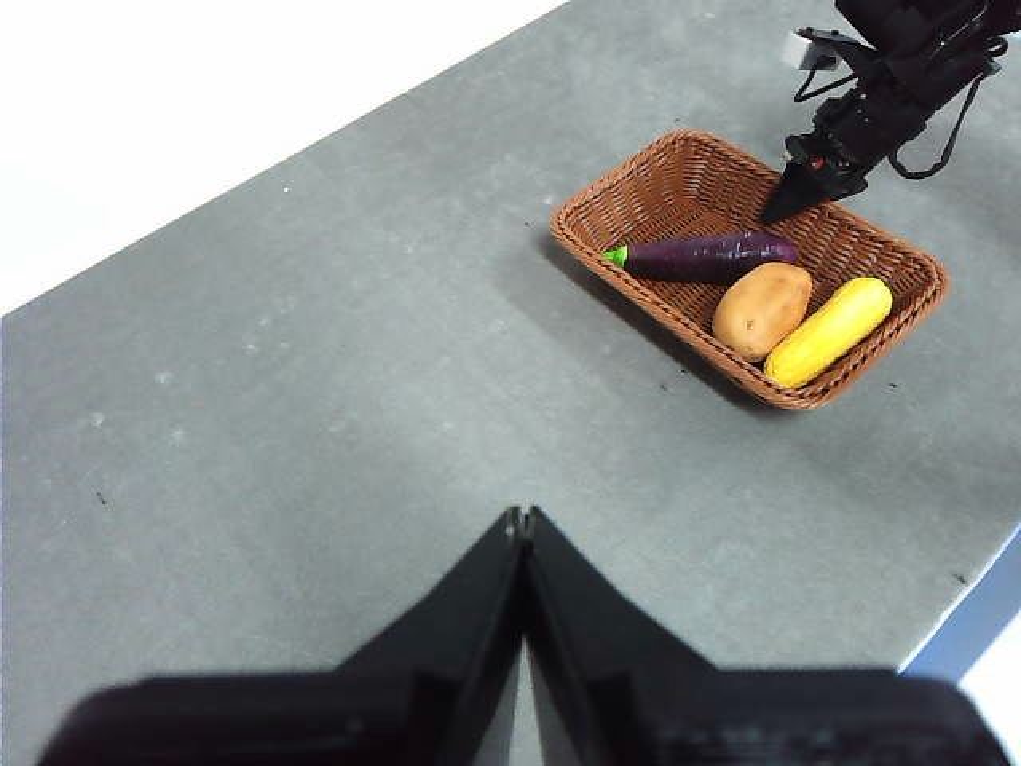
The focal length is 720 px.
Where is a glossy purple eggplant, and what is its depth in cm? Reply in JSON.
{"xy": [710, 254], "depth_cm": 62.8}
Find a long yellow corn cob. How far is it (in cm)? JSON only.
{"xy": [828, 331], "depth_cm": 55.0}
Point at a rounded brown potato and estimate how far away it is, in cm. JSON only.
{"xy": [761, 311], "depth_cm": 56.7}
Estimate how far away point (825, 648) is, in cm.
48.2
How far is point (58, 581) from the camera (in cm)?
56.5
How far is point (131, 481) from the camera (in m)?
0.61
